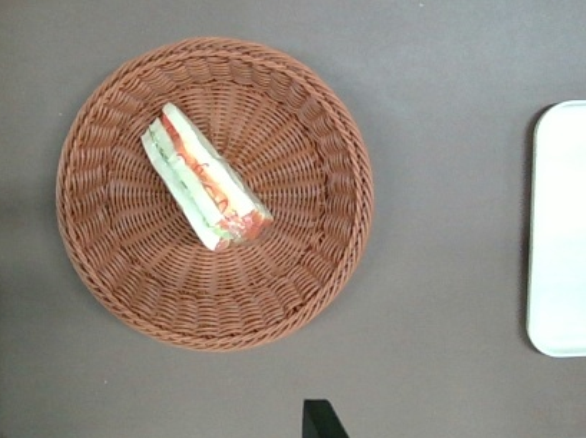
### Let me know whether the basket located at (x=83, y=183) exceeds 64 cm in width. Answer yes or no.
No.

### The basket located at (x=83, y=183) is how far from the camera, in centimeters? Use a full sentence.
In this image, the depth of the basket located at (x=83, y=183) is roughly 53.1 cm.

